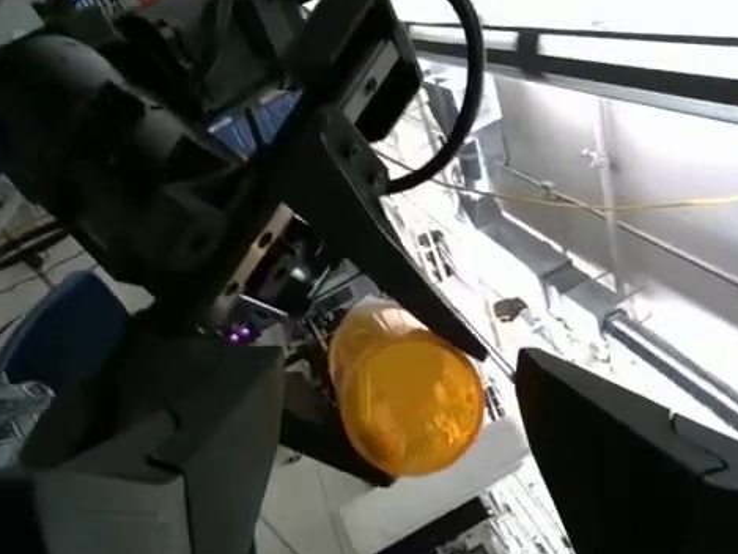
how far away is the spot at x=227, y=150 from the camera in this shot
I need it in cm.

The camera is 17.2 cm from the spot at x=227, y=150.

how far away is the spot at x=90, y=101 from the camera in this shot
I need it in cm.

The camera is 16.9 cm from the spot at x=90, y=101.

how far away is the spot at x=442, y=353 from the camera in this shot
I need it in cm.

The camera is 13.5 cm from the spot at x=442, y=353.

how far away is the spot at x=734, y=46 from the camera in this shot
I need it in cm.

The camera is 173.1 cm from the spot at x=734, y=46.

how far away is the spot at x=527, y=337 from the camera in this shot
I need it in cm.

The camera is 467.1 cm from the spot at x=527, y=337.

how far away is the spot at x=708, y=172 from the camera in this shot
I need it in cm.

The camera is 286.1 cm from the spot at x=708, y=172.

